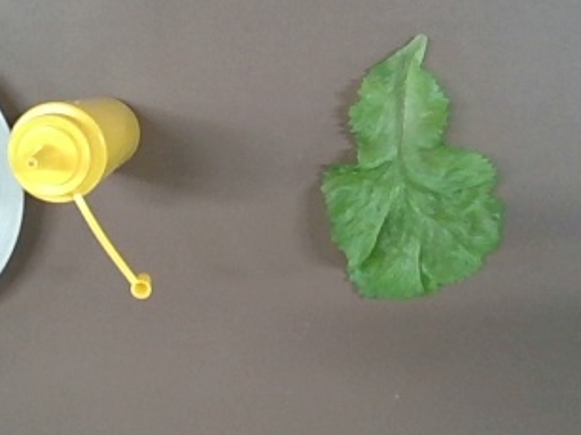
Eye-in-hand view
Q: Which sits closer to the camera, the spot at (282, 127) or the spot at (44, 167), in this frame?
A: The spot at (44, 167).
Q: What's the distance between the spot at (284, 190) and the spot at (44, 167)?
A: 8 inches.
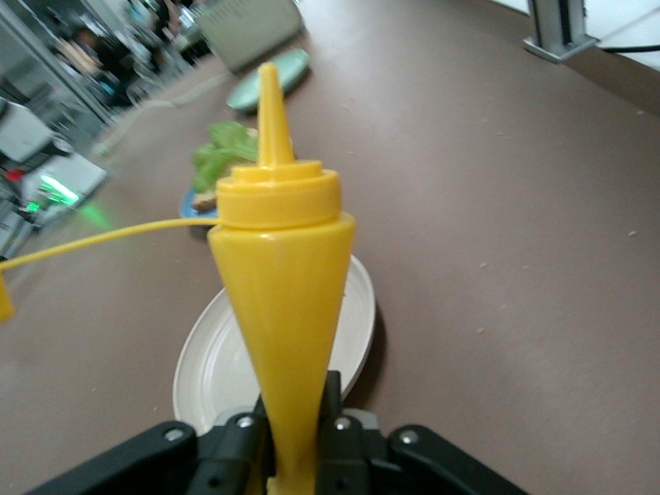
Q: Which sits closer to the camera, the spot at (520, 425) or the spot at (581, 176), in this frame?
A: The spot at (520, 425).
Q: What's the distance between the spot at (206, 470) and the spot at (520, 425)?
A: 8 inches.
